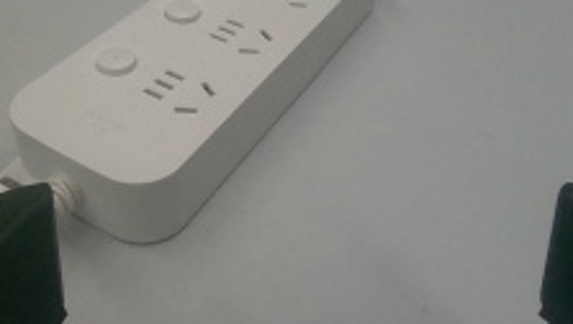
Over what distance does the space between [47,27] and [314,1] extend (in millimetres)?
130

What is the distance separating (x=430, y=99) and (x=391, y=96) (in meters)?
0.018

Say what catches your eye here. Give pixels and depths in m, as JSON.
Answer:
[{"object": "round button", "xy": [116, 63], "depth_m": 0.201}]

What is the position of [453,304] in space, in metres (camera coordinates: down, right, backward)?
(0.048, 0.055, -0.190)

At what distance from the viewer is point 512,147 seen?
0.250m

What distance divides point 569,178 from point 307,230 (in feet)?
0.383

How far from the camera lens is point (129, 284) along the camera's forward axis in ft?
0.580

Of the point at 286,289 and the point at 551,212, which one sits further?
the point at 551,212

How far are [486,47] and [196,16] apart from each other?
15.8cm

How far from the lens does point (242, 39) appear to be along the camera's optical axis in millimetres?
224

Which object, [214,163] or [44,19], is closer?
[214,163]

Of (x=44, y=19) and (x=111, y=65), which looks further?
(x=44, y=19)

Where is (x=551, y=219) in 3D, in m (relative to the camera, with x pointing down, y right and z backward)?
(0.022, 0.101, -0.223)

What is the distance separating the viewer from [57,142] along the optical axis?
17.2 centimetres

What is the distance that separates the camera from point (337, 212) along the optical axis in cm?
21.0

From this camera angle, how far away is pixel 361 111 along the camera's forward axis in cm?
25.2

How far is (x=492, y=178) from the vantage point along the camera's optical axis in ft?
0.770

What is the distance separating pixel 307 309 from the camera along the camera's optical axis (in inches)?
7.10
